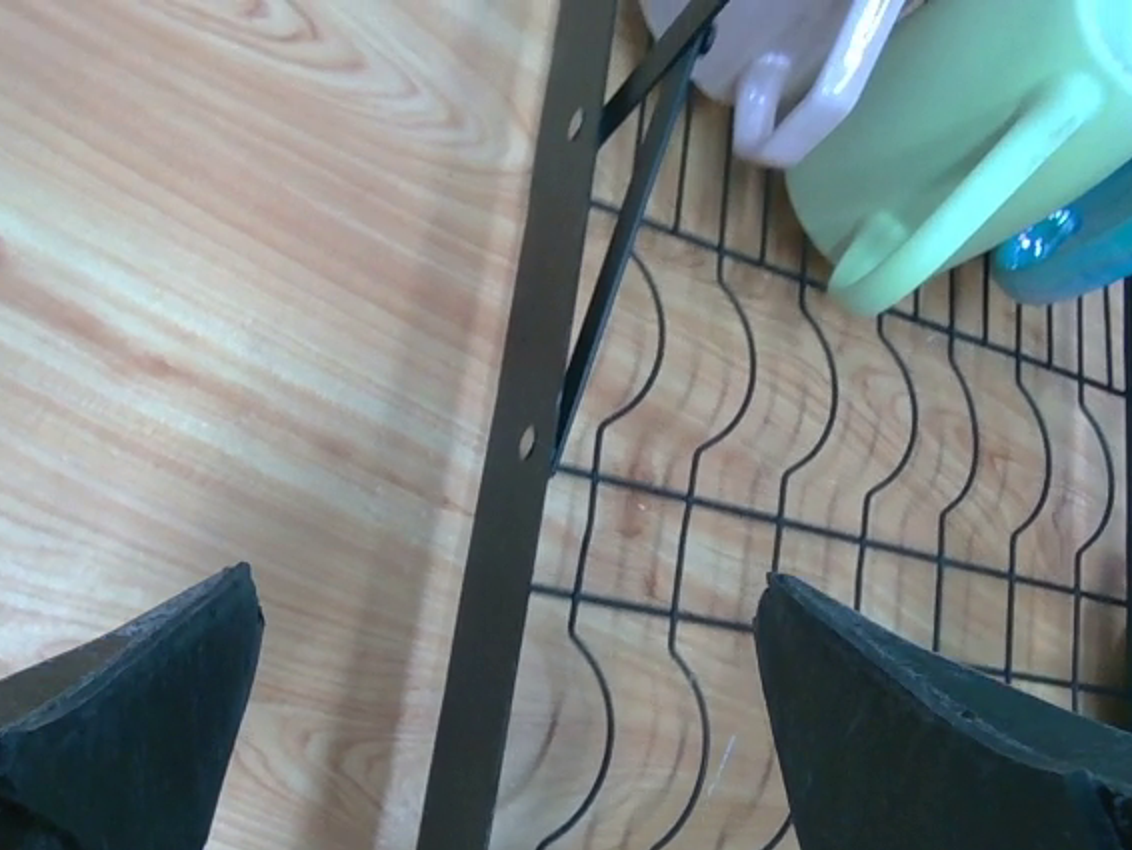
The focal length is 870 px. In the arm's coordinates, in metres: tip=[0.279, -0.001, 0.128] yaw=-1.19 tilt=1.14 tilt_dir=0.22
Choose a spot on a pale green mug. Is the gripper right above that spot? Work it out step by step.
Pale green mug: at (1027, 91)
Spot straight below the gripper: (371, 626)
Offset right in the image ≈ 0.149 m
Offset up in the image ≈ 0.142 m
Image right, in the arm's axes = (cos(yaw), sin(yaw)) = (cos(-1.19), sin(-1.19)) = (0.372, -0.928)
Image up, in the arm's axes = (-sin(yaw), cos(yaw)) = (0.928, 0.372)
Move = offset right * image right + offset up * image up = 0.149 * (0.372, -0.928) + 0.142 * (0.928, 0.372) = (0.187, -0.085) m
Target = tip + move = (0.279, -0.001) + (0.187, -0.085) = (0.466, -0.086) m
Distance to move = sqrt(0.187^2 + (-0.085)^2) = 0.205 m
Lined up (within 0.02 m)? 0.205 >= 0.02, so no
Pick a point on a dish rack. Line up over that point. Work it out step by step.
Dish rack: at (963, 455)
Spot straight below the gripper: (371, 626)
Offset right in the image ≈ 0.242 m
Offset up in the image ≈ 0.078 m
Image right, in the arm's axes = (cos(yaw), sin(yaw)) = (cos(-1.19), sin(-1.19)) = (0.372, -0.928)
Image up, in the arm's axes = (-sin(yaw), cos(yaw)) = (0.928, 0.372)
Move = offset right * image right + offset up * image up = 0.242 * (0.372, -0.928) + 0.078 * (0.928, 0.372) = (0.162, -0.196) m
Target = tip + move = (0.279, -0.001) + (0.162, -0.196) = (0.441, -0.197) m
Distance to move = sqrt(0.162^2 + (-0.196)^2) = 0.254 m
Lined up before moving (within 0.02 m)? 0.254 >= 0.02, so no
